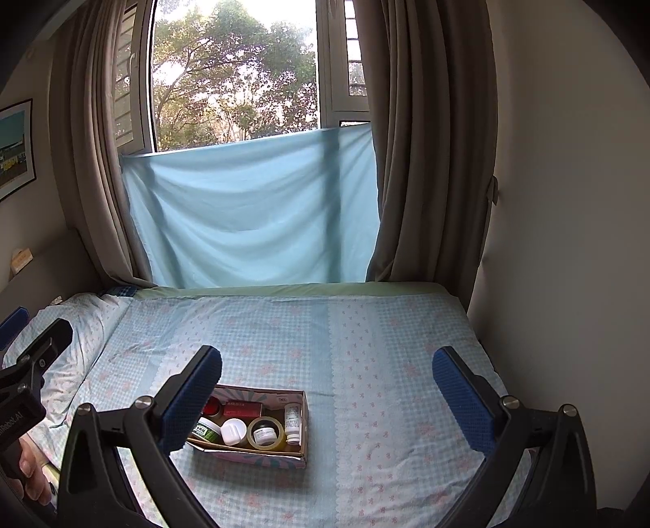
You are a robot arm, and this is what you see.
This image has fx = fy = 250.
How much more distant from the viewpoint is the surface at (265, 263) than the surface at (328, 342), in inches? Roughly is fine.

17 inches

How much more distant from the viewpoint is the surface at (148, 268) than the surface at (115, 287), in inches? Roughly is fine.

8 inches

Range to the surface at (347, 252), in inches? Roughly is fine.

48 inches

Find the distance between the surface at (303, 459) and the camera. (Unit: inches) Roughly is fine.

17 inches

